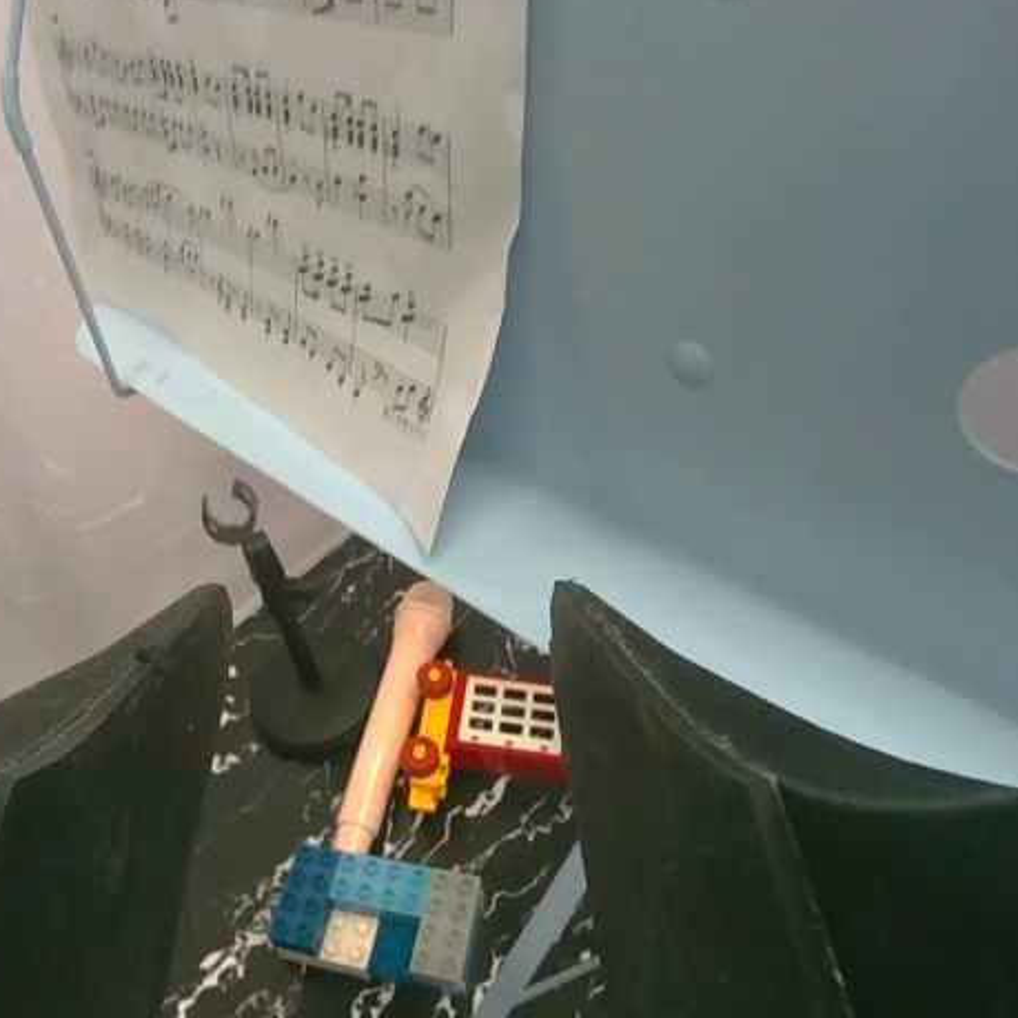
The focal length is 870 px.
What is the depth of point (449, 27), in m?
0.157
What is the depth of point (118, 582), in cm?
76.3
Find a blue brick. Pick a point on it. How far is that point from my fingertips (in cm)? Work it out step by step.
Where the fingertips would meet: at (387, 610), depth ≈ 14.9 cm
Blue brick: at (378, 886), depth ≈ 56.1 cm
Forward = object depth - fingertip depth = 56.1 - 14.9 = 41.2 cm
Right of the fingertips ≈ -1.0 cm
Down from the fingertips ≈ 23.4 cm
Total distance = sqrt(forward^2 + right^2 + down^2) = sqrt(41.2^2 + (-1.0)^2 + 23.4^2) = 47.4 cm
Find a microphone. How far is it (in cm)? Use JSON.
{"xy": [426, 608], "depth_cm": 71.8}
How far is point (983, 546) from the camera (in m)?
0.136
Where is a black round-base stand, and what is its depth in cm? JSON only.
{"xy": [302, 724], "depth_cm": 69.1}
